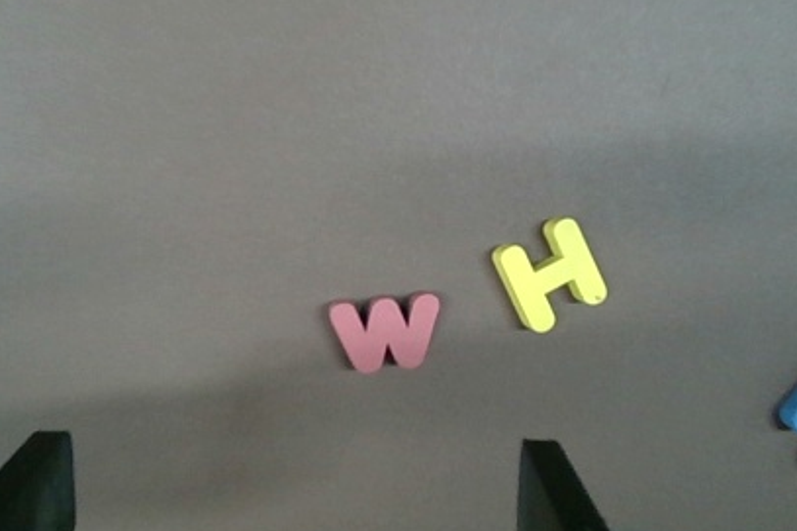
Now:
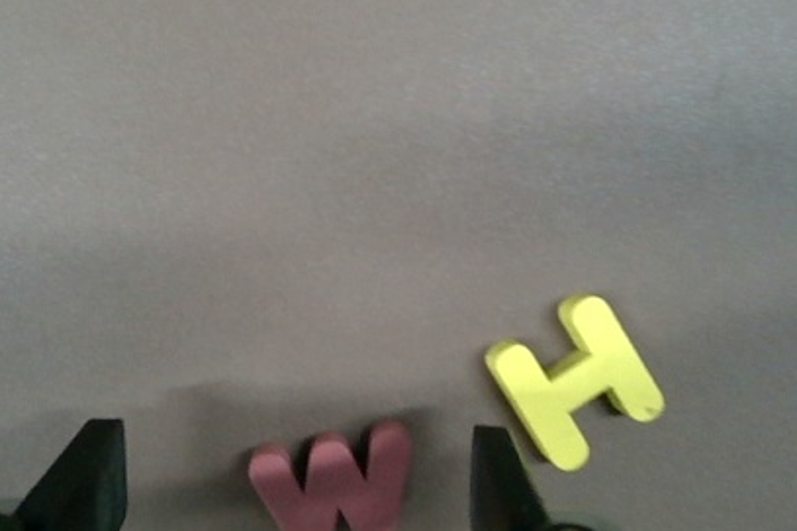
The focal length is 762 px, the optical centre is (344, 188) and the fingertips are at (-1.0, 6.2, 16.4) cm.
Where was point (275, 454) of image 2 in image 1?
[348, 304]
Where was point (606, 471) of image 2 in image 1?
[564, 336]
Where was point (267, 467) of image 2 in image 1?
[342, 312]
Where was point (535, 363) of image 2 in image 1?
[526, 259]
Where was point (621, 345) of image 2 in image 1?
[583, 252]
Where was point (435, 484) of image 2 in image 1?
[451, 337]
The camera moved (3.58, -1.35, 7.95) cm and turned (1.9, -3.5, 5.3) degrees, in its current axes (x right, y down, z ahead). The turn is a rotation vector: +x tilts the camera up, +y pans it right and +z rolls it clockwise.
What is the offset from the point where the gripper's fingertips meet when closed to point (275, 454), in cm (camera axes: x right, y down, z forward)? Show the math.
Same point in image 1: (348, 304)
Lens distortion: small
Without the rotation = (348, 304) rotated by (-1.9, 3.5, -5.3) degrees = (407, 327)
Parallax in x = 407 − 275 = 132 px
Pixels from centre = 407 − 344 = 63 px
Depth = (focal length × move right − pixels from centre × move ahead) ÷ parallax = (762 × 3.58 − 63 × 7.95) ÷ 132 = (2727.96 − 500.85) ÷ 132 = 2227.11 ÷ 132 = 16.9 cm
Right of the camera = (x − centre x) × depth ÷ focal length = (275 − 344) × 16.9 ÷ 762 = -1.5 cm
Down from the camera = (y − centre y) × depth ÷ focal length = (454 − 188) × 16.9 ÷ 762 = 5.9 cm
Offset = (right, down, depth) − fingertips = (-1.5, 5.9, 16.9) − (-1.0, 6.2, 16.4) = (-0.5, -0.3, 0.5) cm
Would closing now pinch that exact spot? yes
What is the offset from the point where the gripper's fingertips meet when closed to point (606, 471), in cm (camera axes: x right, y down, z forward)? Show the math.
Same point in image 1: (564, 336)
Lens distortion: small
Without the rotation = (564, 336) rotated by (-1.9, 3.5, -5.3) degrees = (631, 342)
Parallax in y = 342 − 471 = -129 px
Pixels from centre = 342 − 188 = 154 px
Depth = (focal length × move down − pixels from centre × move ahead) ÷ parallax = (762 × (-1.35) − 154 × 7.95) ÷ (-129) = (-1028.7 − 1224.3) ÷ (-129) = -2253 ÷ (-129) = 17.5 cm
Right of the camera = (x − centre x) × depth ÷ focal length = (606 − 344) × 17.5 ÷ 762 = 6.0 cm
Down from the camera = (y − centre y) × depth ÷ focal length = (471 − 188) × 17.5 ÷ 762 = 6.5 cm
Offset = (right, down, depth) − fingertips = (6.0, 6.5, 17.5) − (-1.0, 6.2, 16.4) = (7.0, 0.3, 1.1) cm
Would closing now pinch that exact spot? no
